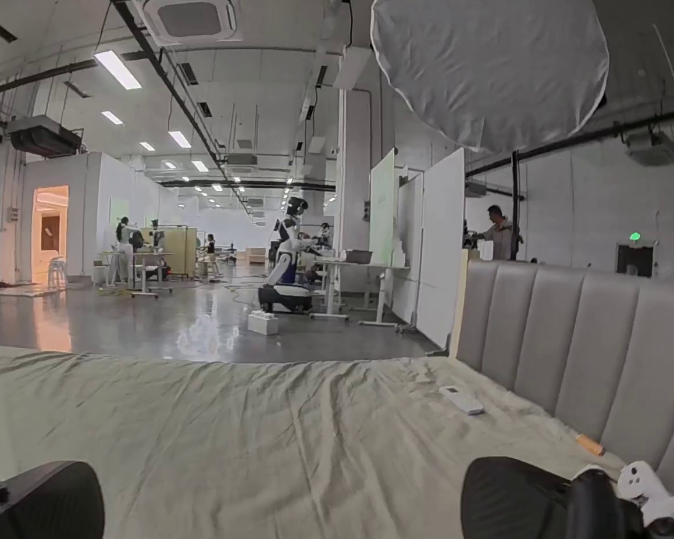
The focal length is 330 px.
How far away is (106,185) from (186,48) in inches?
132.99

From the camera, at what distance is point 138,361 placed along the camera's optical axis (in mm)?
833

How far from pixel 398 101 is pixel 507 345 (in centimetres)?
685.7

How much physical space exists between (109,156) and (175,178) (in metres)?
1.682

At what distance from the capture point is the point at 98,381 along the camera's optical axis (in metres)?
0.652

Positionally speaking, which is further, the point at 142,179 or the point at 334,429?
the point at 142,179

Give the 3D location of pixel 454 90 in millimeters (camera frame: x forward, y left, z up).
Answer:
(1063, -443, 651)

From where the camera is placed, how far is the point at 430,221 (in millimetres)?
3337

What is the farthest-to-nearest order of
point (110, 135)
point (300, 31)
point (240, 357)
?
point (110, 135), point (300, 31), point (240, 357)

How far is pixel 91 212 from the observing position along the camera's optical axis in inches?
219.66

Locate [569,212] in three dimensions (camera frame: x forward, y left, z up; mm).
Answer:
(6522, -5426, 1439)

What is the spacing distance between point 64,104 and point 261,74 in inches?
167.91

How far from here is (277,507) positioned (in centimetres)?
36.1

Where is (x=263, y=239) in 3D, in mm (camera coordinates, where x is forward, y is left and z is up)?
(7217, 1614, 690)

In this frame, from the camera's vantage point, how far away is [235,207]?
7.273m

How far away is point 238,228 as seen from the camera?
7125 mm

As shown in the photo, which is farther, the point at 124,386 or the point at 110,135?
the point at 110,135

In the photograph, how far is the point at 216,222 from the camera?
703.5cm

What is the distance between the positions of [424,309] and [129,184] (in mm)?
7141

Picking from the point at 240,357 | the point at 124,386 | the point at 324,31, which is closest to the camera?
the point at 124,386

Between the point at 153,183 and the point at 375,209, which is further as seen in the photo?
the point at 153,183

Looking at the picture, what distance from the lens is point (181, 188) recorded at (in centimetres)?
699.0

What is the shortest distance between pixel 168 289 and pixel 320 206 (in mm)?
3687
